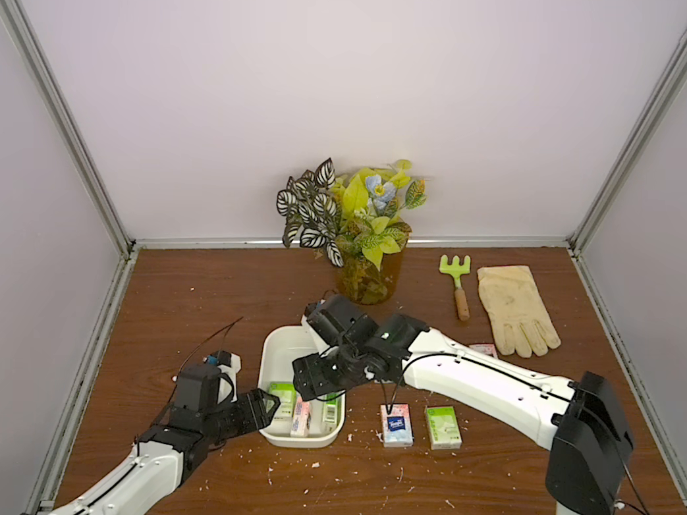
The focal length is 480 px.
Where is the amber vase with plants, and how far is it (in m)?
(357, 215), 0.984 m
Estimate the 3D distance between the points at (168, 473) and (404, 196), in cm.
68.3
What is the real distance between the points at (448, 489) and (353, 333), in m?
0.41
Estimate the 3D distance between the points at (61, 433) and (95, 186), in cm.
54.3
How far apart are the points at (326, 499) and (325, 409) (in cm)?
15.4
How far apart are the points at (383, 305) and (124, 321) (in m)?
0.60
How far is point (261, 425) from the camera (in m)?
0.79
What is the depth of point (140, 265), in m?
1.22
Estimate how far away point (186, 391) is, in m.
0.69
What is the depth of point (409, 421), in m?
0.90
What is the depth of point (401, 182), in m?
1.00
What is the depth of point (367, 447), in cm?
89.4
